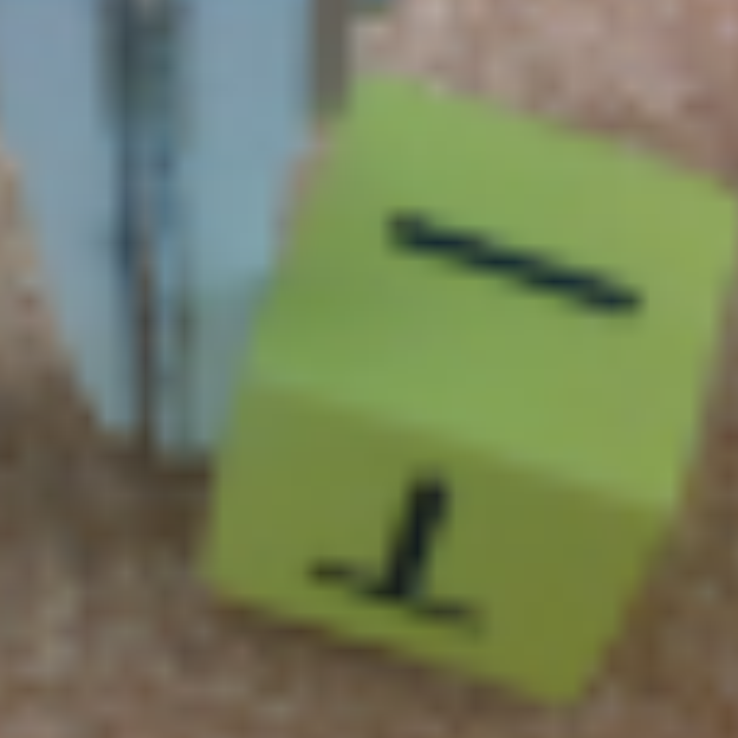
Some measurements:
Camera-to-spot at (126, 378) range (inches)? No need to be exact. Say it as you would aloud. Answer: Seven inches
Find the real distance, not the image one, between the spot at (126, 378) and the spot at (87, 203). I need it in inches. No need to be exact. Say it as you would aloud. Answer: One inch
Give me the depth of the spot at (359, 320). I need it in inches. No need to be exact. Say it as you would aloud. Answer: Six inches
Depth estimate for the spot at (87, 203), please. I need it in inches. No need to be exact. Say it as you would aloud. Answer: Seven inches
